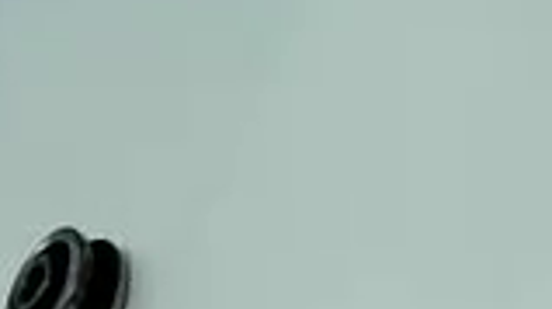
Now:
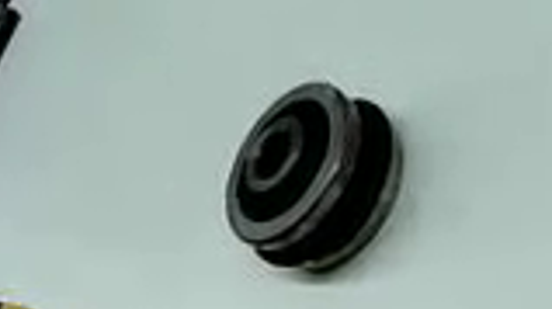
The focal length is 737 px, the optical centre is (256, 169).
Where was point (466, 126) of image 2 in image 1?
[169, 258]
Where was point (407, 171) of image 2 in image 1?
[132, 292]
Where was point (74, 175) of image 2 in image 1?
out of view
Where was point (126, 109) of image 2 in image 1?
out of view
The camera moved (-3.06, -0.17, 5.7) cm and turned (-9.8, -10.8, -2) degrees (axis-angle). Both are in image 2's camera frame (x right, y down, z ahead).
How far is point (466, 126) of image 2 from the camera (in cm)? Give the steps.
In image 1: (169, 258)
Lens distortion: too large to triangulate
Depth ≈ 15.3 cm
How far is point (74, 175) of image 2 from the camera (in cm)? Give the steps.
In image 1: out of view, so can't triangulate
Depth ≈ 34.2 cm
